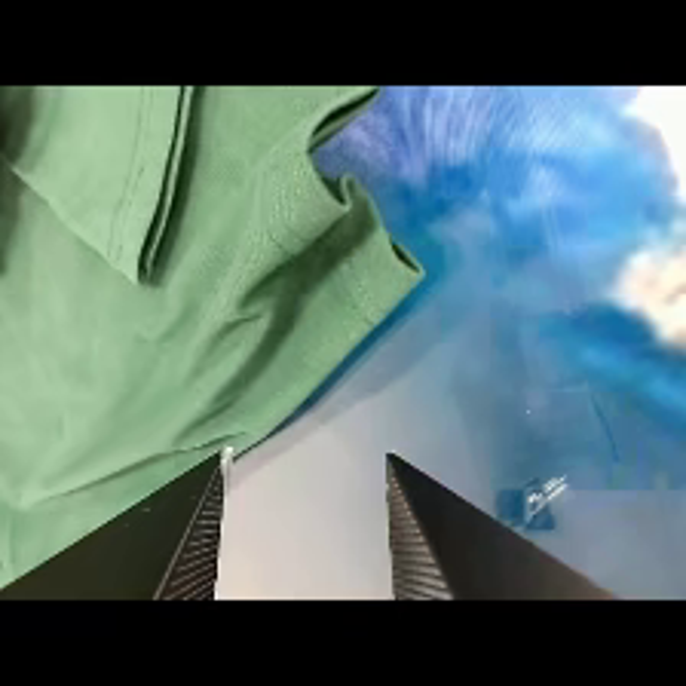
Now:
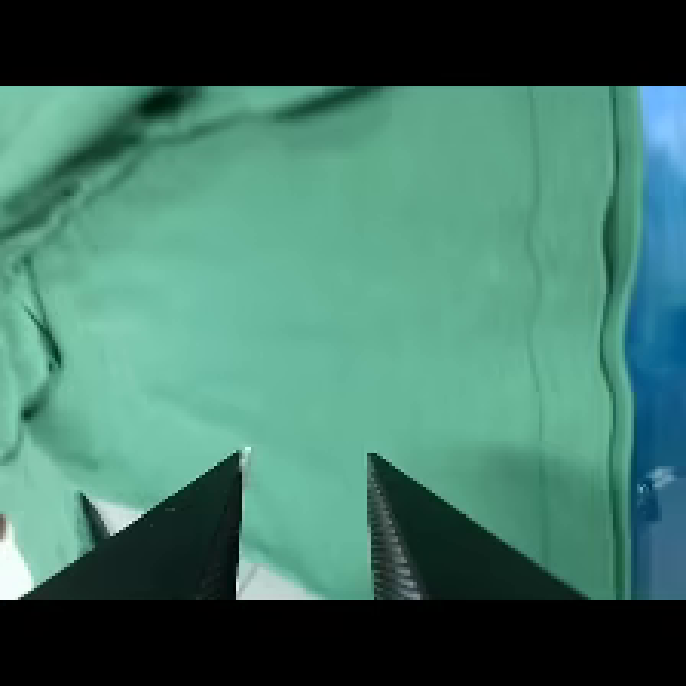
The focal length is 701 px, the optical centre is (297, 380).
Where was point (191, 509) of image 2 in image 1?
on the gripper
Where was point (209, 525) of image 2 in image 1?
on the gripper
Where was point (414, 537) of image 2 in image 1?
on the gripper
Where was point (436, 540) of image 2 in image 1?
on the gripper
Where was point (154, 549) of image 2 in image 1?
on the gripper
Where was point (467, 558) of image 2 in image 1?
on the gripper
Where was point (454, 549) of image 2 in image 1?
on the gripper
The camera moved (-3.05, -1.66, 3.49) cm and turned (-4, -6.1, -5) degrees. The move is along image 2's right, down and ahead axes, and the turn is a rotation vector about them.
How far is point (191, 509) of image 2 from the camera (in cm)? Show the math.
Match in image 1: it moves with the camera, so can't triangulate
Depth ≈ 15.8 cm
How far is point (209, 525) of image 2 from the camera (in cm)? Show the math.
Match in image 1: it moves with the camera, so can't triangulate
Depth ≈ 15.6 cm
